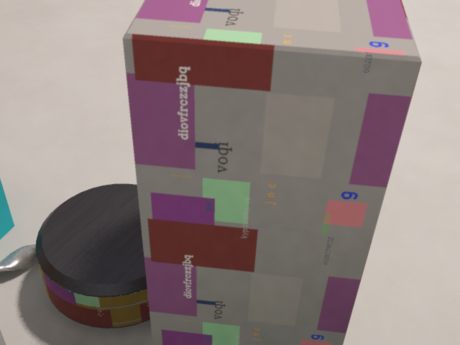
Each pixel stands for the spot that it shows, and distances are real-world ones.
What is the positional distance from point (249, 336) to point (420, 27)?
0.51 meters

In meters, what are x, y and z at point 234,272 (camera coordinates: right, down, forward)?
(0.001, 0.029, 0.160)

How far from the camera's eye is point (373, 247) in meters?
0.35

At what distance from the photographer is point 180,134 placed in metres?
0.13

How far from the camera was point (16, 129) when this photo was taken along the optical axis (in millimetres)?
435

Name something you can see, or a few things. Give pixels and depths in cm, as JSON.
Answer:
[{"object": "can", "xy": [95, 257], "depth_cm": 28.9}]

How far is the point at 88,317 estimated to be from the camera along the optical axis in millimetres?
288

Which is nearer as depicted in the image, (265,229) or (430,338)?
(265,229)

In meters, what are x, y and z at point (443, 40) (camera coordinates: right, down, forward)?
(0.223, -0.138, 0.580)

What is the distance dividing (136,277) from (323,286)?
0.466ft

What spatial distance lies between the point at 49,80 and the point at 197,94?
1.324 feet

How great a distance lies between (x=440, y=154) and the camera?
426mm

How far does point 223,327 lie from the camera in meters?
0.18

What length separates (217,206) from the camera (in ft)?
0.47

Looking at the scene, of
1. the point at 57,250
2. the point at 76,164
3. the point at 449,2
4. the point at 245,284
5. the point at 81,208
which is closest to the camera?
the point at 245,284

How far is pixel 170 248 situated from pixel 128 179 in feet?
0.79

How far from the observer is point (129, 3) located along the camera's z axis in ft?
2.06

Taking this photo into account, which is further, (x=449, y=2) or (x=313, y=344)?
(x=449, y=2)
